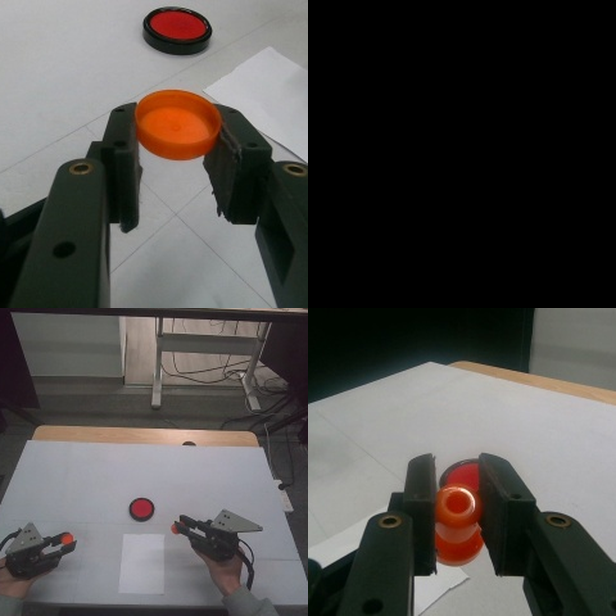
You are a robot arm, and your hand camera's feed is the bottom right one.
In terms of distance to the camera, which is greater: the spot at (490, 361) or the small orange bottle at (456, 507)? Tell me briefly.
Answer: The more distant is the spot at (490, 361).
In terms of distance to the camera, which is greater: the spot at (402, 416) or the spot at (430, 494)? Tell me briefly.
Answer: The more distant is the spot at (402, 416).
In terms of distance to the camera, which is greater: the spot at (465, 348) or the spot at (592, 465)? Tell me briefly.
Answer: The more distant is the spot at (465, 348).
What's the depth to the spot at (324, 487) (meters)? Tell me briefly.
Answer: That's 0.290m.
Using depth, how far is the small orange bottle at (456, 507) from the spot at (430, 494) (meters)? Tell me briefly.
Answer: I get 0.020m.
